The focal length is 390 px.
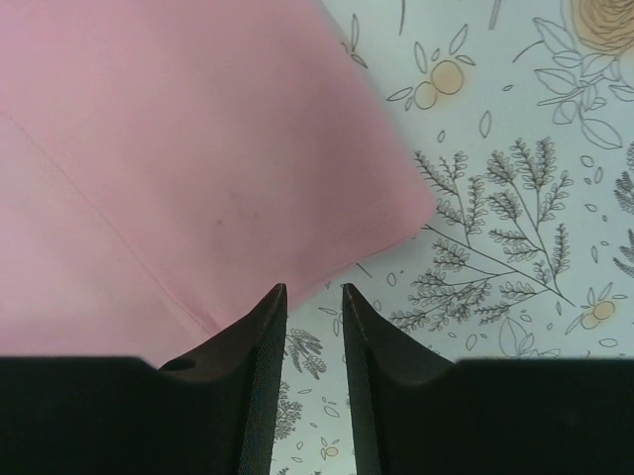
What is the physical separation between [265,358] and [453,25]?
13.1cm

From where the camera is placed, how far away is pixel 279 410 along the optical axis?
0.214m

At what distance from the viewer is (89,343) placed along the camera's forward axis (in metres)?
0.194

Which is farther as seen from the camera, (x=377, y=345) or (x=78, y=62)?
(x=78, y=62)

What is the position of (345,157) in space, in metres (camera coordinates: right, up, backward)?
(0.011, 0.034, -0.158)

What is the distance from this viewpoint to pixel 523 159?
0.520 ft

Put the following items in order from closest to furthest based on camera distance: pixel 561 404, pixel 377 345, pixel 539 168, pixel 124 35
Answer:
pixel 561 404 < pixel 377 345 < pixel 124 35 < pixel 539 168

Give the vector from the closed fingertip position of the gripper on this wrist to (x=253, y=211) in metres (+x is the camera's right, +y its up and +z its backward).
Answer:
(-0.026, 0.032, -0.017)

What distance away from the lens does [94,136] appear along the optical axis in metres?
0.153

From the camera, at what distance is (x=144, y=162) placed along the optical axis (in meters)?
0.157

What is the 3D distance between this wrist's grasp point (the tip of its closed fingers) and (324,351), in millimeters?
61

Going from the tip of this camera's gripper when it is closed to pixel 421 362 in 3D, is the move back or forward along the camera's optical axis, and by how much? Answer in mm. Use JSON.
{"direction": "back", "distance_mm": 74}

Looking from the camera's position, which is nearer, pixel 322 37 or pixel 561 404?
pixel 561 404

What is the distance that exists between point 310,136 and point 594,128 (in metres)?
0.113

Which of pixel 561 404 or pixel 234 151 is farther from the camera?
pixel 234 151

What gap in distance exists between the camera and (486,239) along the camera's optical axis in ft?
0.568

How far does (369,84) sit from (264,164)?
0.051 m

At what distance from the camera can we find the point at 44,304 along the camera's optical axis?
18.4 cm

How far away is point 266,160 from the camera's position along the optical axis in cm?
15.8

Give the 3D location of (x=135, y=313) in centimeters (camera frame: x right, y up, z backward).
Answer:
(-8.8, -3.4, -18.7)

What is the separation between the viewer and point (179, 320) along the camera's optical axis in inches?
7.43

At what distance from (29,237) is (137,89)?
3.33 inches

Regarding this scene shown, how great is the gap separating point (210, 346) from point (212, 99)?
100 mm

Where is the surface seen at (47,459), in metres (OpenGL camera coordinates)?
(-0.020, -0.016, -0.029)

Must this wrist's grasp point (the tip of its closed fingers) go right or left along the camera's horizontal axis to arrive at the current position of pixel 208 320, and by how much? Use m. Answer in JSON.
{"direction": "left", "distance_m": 0.052}

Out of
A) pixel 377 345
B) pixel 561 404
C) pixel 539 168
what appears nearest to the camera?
pixel 561 404

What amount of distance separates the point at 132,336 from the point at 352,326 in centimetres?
13.6
